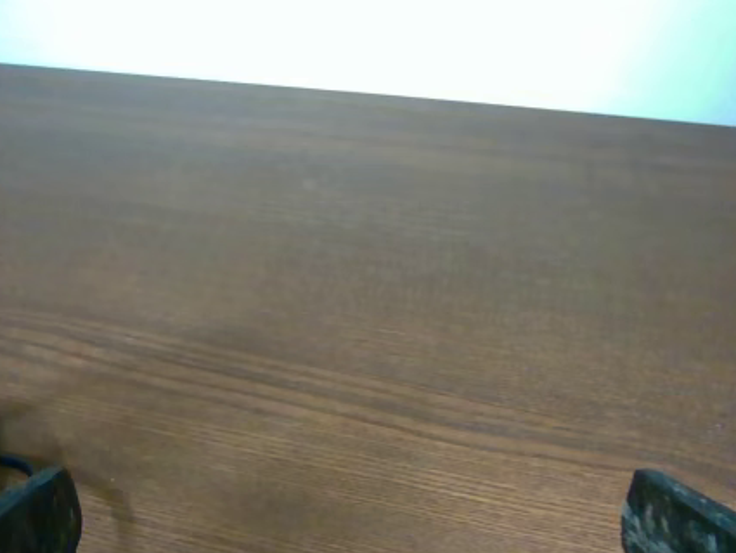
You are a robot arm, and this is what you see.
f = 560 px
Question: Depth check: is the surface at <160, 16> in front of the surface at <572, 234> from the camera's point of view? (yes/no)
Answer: No

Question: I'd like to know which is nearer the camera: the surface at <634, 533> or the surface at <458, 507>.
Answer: The surface at <634, 533>

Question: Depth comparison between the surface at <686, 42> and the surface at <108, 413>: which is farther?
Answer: The surface at <686, 42>

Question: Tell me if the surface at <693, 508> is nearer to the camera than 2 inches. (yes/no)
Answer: No

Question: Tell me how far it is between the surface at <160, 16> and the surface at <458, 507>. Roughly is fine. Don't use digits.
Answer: Twenty-three inches

